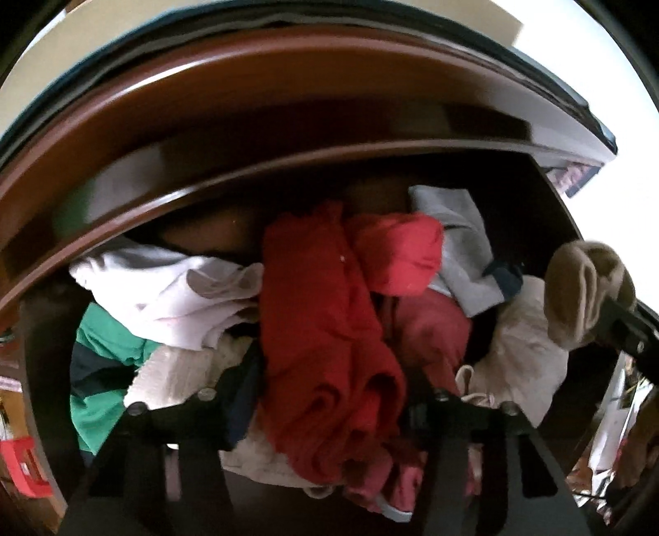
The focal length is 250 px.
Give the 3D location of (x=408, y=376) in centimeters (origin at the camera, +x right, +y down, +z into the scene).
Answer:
(3.4, 3.7, 9.1)

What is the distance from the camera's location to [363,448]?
3.07 inches

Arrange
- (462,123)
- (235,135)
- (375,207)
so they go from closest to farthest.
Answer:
(235,135) < (462,123) < (375,207)

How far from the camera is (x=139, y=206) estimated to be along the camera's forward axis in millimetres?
68

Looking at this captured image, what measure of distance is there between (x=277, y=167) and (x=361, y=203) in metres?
0.13

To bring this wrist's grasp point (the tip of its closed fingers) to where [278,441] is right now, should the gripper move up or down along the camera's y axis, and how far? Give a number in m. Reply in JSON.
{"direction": "down", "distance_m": 0.025}

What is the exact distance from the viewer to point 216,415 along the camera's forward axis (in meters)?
0.07

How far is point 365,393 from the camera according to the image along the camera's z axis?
8.6 centimetres

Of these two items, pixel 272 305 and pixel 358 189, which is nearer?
pixel 272 305

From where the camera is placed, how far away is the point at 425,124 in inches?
3.15

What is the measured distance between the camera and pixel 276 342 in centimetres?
10.1

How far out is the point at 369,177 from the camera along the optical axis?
0.21 meters

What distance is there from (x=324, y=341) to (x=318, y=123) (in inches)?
3.03

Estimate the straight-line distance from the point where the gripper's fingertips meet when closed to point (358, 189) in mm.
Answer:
138

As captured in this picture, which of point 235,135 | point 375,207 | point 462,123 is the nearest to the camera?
point 235,135

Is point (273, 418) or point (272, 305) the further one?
point (272, 305)

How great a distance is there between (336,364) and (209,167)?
8.0 cm

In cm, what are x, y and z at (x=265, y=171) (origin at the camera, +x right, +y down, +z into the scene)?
(-2.0, -3.9, 8.1)

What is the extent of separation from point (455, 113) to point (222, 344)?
157 millimetres

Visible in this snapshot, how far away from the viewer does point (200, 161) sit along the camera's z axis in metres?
0.07

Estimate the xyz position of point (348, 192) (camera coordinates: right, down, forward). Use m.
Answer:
(0.021, -0.075, 0.201)

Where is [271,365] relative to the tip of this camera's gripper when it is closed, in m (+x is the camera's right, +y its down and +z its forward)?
(-0.021, -0.001, -0.032)

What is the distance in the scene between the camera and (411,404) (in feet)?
0.25

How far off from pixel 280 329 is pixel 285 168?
0.06m

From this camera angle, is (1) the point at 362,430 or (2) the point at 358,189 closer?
(1) the point at 362,430

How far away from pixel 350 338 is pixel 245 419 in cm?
5.1

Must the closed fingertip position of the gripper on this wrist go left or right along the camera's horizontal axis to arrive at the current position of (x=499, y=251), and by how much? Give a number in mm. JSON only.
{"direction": "right", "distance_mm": 173}
